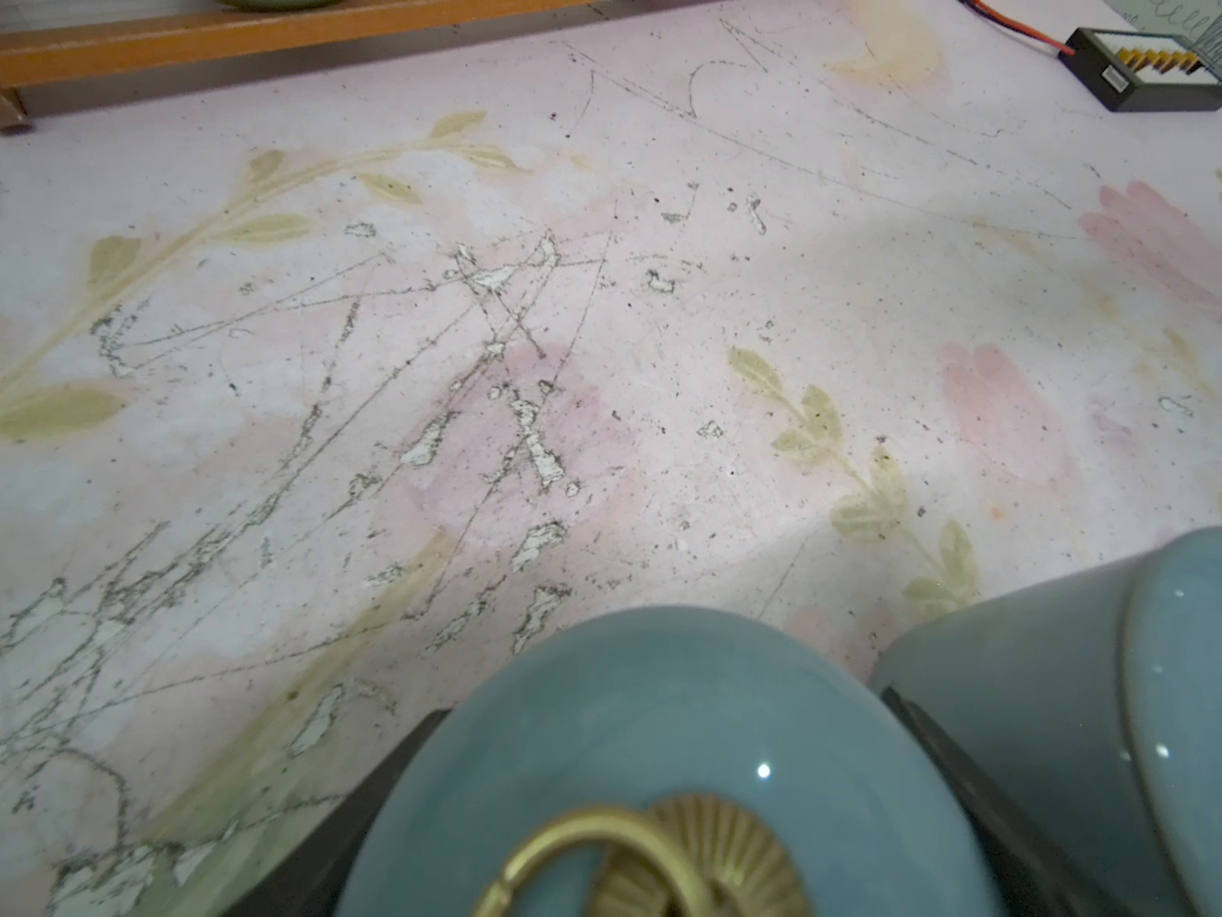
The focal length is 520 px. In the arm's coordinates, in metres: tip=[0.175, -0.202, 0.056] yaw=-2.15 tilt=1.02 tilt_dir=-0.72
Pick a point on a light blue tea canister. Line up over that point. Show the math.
Light blue tea canister: at (1177, 698)
Where the gripper would land: (671, 736)
Error right in the picture ≈ 0.069 m
Error up in the picture ≈ 0.004 m
Picture right, in the arm's axes = (cos(yaw), sin(yaw)) = (cos(-2.15), sin(-2.15)) = (-0.547, -0.837)
Picture up, in the arm's axes = (-sin(yaw), cos(yaw)) = (0.837, -0.547)
Move = error right * picture right + error up * picture up = 0.069 * (-0.547, -0.837) + 0.004 * (0.837, -0.547) = (-0.034, -0.060) m
New position = tip + move = (0.175, -0.202) + (-0.034, -0.060) = (0.141, -0.262) m
Length of the move = sqrt((-0.034)^2 + (-0.060)^2) = 0.069 m
Already lined up (within 0.02 m)? 0.069 >= 0.02, so no
